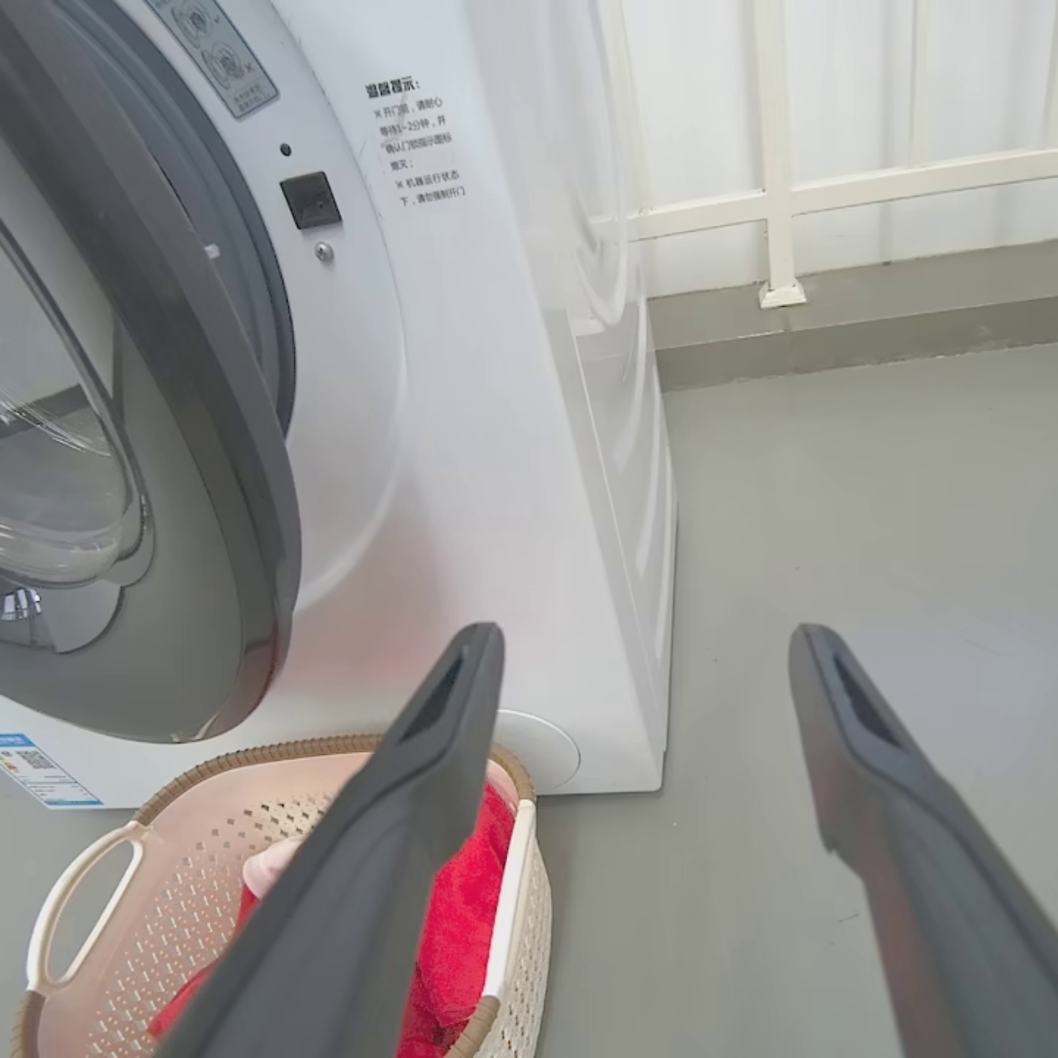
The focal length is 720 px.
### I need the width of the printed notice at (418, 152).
Roughly 3.3 cm.

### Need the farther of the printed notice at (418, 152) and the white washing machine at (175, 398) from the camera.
The more distant is the printed notice.

